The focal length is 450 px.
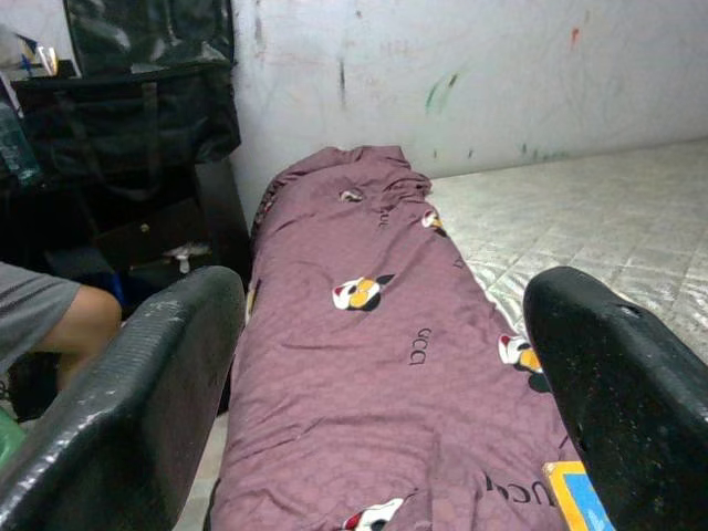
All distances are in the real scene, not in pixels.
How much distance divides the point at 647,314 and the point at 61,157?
1142 mm

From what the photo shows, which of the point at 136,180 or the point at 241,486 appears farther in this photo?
the point at 136,180

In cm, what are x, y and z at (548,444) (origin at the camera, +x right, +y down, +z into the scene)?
(20.8, 19.7, 49.1)

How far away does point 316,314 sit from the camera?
802mm

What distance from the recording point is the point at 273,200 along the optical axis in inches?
50.81

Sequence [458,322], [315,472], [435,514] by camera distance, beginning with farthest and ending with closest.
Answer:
[458,322] > [315,472] > [435,514]

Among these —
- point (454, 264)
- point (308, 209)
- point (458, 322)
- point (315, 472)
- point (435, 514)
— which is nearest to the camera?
point (435, 514)

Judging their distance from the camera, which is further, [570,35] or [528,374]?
[570,35]

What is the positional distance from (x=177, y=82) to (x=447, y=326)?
741 millimetres

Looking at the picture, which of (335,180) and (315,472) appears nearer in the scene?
(315,472)

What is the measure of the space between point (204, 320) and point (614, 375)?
68 mm

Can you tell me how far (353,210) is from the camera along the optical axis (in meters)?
1.137

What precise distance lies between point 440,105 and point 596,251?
2.293 feet

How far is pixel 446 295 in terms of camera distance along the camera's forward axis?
0.786m

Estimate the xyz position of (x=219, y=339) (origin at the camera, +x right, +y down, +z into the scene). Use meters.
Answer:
(-0.027, 0.015, 0.089)

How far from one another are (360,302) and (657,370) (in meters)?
0.753

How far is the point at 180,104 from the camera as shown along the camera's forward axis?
95.0 centimetres

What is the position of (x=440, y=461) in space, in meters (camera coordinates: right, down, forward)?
(0.084, 0.200, 0.455)

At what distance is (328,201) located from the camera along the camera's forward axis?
3.888 ft

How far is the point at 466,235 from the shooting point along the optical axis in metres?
1.045

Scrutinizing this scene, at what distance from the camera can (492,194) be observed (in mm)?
1262

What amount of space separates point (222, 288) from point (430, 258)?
2.760 feet

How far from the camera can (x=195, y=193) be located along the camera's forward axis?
3.478ft
